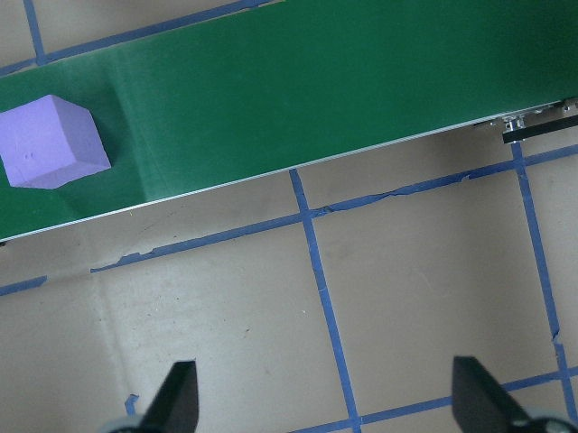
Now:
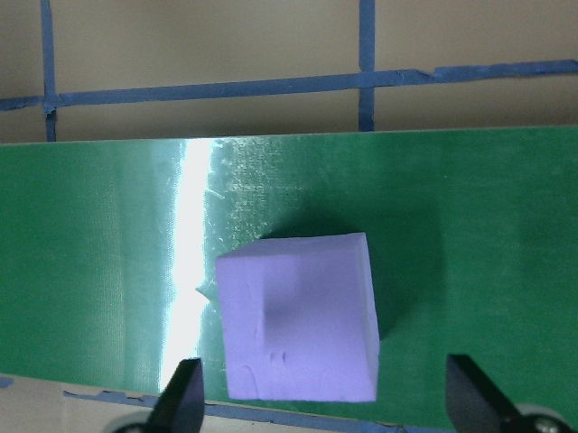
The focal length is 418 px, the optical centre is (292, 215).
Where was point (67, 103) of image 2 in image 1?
[54, 60]
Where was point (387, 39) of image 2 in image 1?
out of view
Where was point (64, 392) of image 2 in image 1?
[90, 273]
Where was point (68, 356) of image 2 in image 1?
[105, 195]
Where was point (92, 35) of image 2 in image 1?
[65, 11]
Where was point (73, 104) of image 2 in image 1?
[59, 60]
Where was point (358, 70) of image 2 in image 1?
out of view
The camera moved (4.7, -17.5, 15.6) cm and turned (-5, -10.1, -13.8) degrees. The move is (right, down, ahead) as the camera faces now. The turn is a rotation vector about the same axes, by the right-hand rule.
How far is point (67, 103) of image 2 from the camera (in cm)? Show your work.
Same point in image 1: (54, 60)
Lens distortion: small
Without the rotation = (54, 60) rotated by (5, 10.1, 13.8) degrees = (181, -13)
Parallax in y = -13 - 103 = -116 px
Pixels from centre = -13 - 215 = -228 px
Depth = (focal length * move down - pixels from centre * move ahead) / parallax = (418 * (-17.5) - (-228) * 15.6) / (-116) = (-7315 - (-3556.8)) / (-116) = -3758.2 / (-116) = 32.4 cm
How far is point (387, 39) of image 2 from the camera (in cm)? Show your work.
Same point in image 1: out of view, so can't triangulate
Estimated depth ≈ 26.3 cm
